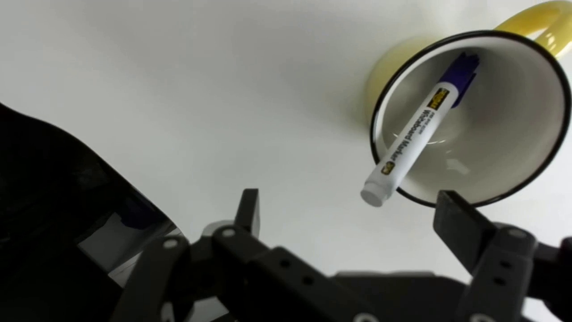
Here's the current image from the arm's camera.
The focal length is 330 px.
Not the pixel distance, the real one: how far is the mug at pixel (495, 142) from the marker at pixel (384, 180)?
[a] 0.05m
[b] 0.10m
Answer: [b] 0.10m
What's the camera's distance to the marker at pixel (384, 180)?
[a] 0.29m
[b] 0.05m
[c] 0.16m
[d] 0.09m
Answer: [c] 0.16m
